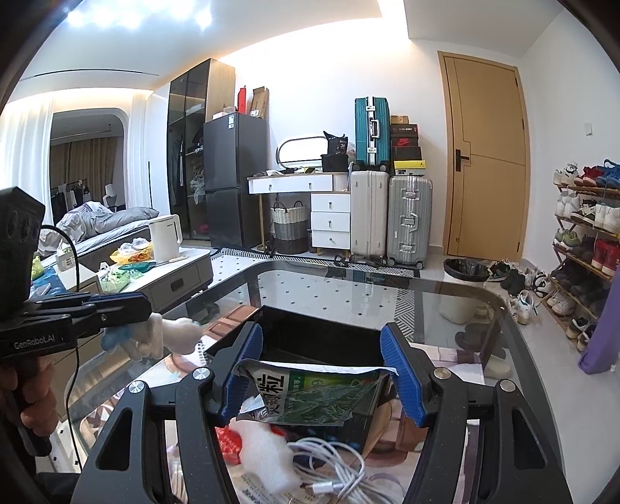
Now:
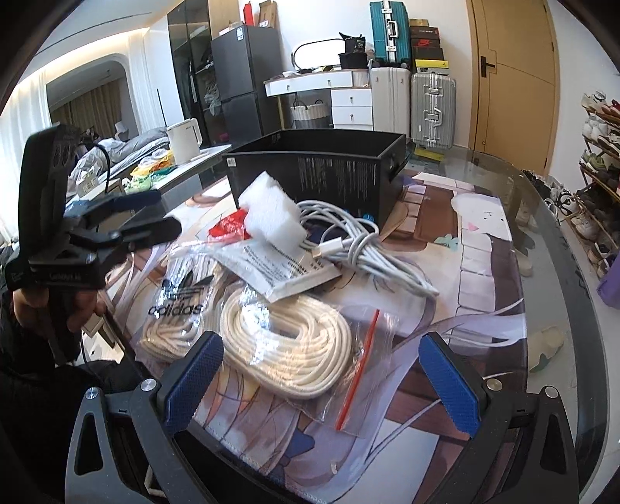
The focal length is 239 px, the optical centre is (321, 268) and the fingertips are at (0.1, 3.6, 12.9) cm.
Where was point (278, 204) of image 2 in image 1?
[275, 460]
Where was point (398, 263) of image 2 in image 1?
[381, 498]
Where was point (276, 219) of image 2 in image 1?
[275, 479]
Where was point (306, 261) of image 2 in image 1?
[300, 495]
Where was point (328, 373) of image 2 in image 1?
out of view
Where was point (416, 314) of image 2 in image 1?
out of view
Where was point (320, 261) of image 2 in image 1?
[313, 494]
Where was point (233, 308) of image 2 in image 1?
out of view
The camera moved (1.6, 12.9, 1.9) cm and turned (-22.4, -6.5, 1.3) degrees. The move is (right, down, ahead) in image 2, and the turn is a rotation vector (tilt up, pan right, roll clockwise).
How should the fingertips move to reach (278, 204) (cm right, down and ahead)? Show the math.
Match in image 1: (275, 460)
Lens distortion: too large to triangulate
Estimated depth ≈ 16.3 cm
Right of the camera ≈ -3.1 cm
Down from the camera ≈ -4.5 cm
From the fingertips = (right, down, depth) − fingertips = (-3.1, -4.5, 16.3) − (0.1, 3.6, 12.9) = (-3.2, -8.1, 3.4) cm
Would closing now pinch that exact spot? no
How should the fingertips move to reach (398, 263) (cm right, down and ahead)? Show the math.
Match in image 1: (381, 498)
Lens distortion: too large to triangulate
Estimated depth ≈ 16.4 cm
Right of the camera ≈ 5.5 cm
Down from the camera ≈ -0.3 cm
From the fingertips = (right, down, depth) − fingertips = (5.5, -0.3, 16.4) − (0.1, 3.6, 12.9) = (5.4, -3.9, 3.5) cm
Would closing now pinch that exact spot? no
